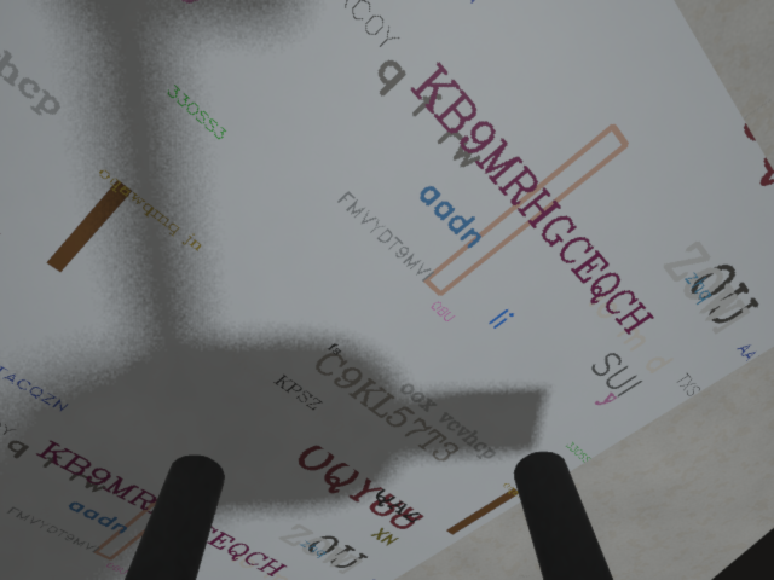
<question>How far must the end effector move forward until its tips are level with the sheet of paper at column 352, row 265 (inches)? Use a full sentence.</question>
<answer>Looking down the gripper's axis, the fingertips are behind the sheet of paper at column 352, row 265 by 0.6 inches.</answer>
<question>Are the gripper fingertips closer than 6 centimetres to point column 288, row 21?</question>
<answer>no</answer>
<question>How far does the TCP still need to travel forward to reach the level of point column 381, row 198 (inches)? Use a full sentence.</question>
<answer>In the pointing direction, the distance still to close between the jaws and point column 381, row 198 is 0.6 inches.</answer>
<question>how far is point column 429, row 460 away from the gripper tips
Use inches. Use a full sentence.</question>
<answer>Right now, point column 429, row 460 is 1.2 inches from the gripper tips.</answer>
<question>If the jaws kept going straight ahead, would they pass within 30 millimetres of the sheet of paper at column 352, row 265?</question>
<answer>no</answer>
